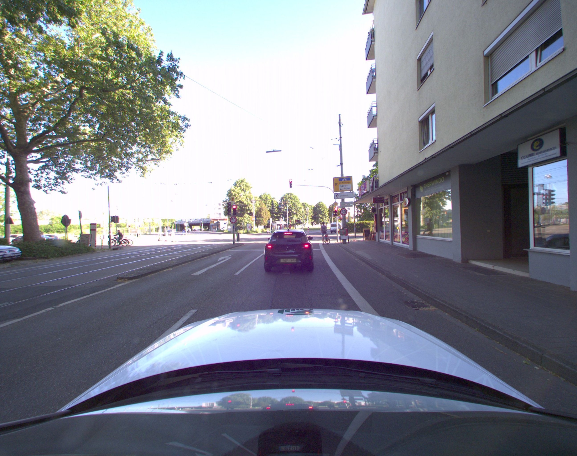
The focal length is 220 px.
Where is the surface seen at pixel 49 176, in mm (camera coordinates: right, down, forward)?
(-19969, -4113, 17766)

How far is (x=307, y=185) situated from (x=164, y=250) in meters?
13.2

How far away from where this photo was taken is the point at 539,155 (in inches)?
178

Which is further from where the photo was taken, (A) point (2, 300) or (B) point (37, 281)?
(B) point (37, 281)

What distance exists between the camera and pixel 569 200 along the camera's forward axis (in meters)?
4.01

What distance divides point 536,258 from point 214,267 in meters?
9.19

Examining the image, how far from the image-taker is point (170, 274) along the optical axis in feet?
23.7

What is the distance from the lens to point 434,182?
8.71 meters

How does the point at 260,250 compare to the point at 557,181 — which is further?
the point at 260,250

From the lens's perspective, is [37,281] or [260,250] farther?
[260,250]

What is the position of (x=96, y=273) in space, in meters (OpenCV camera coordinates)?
(-6.91, 1.61, 7.62)

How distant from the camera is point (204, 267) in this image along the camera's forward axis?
8.24 m

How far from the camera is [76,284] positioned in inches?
240

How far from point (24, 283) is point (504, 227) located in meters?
15.0

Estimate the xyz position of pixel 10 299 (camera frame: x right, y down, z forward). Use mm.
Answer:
(-6244, 1592, 4773)

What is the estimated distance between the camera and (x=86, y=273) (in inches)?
296

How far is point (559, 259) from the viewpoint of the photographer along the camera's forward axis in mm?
4320

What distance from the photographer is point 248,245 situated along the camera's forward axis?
61.0 feet

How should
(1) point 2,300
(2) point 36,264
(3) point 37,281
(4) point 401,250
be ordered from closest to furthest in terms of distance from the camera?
1. (1) point 2,300
2. (3) point 37,281
3. (4) point 401,250
4. (2) point 36,264

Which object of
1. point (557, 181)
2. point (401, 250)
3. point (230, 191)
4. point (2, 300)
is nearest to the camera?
point (557, 181)

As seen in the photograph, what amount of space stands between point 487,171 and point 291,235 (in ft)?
21.7

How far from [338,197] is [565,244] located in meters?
13.8

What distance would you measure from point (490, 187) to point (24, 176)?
25.6 meters
